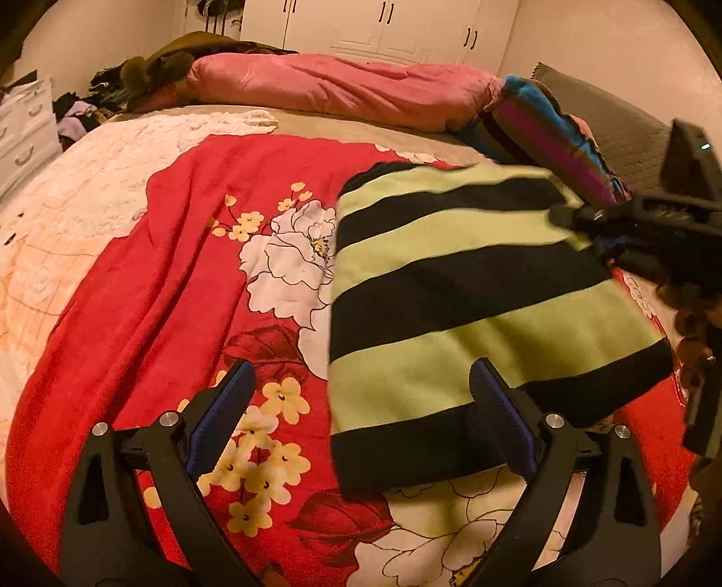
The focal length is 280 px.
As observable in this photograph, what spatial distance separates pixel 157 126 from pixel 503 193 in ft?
2.421

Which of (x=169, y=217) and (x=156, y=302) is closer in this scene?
(x=156, y=302)

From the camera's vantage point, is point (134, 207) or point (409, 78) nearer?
point (134, 207)

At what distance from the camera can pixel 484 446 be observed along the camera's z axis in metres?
0.106

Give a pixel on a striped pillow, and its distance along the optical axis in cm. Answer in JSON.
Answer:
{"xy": [542, 127], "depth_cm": 49.6}

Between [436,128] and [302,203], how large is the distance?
58.5 centimetres

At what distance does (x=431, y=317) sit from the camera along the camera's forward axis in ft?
0.450

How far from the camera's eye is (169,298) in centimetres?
17.3

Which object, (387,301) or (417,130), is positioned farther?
(417,130)

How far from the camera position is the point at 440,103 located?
23.32 inches

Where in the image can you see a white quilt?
(68, 203)

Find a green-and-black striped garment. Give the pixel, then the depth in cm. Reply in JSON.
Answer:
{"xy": [474, 307], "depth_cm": 12.9}

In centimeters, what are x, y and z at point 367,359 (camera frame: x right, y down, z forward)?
(0.3, 3.7, 13.9)

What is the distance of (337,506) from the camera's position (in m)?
0.115

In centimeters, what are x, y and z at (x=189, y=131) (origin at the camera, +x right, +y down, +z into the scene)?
(-35.7, -32.5, 42.8)

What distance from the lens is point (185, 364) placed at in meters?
0.149

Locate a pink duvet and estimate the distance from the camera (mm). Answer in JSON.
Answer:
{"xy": [343, 90], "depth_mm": 573}

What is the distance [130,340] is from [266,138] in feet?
1.190

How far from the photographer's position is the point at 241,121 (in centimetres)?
49.7

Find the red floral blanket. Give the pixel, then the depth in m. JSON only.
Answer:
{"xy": [181, 271], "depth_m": 0.192}

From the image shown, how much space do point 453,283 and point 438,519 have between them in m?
0.138

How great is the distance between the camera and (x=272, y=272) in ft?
0.719
